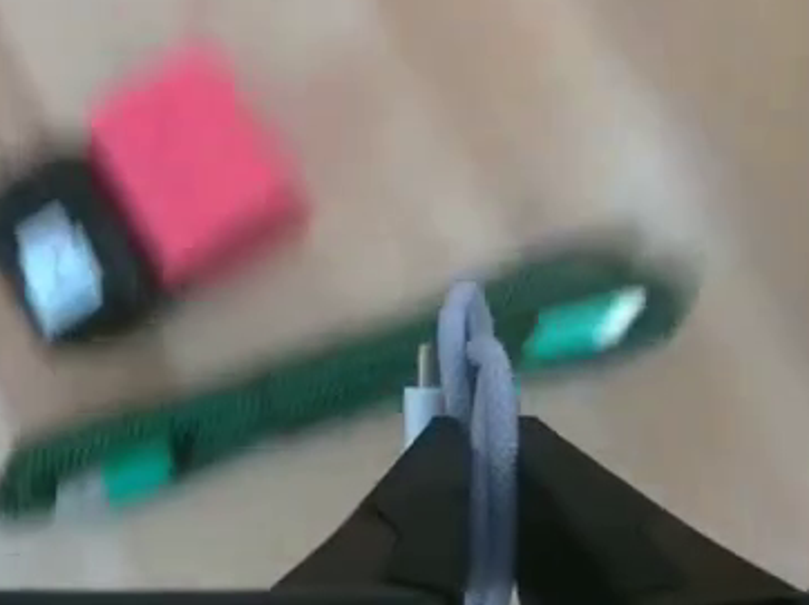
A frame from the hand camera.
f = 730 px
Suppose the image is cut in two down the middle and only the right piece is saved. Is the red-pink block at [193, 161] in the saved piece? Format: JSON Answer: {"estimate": "no"}
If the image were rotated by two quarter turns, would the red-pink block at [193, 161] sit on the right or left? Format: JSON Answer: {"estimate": "right"}
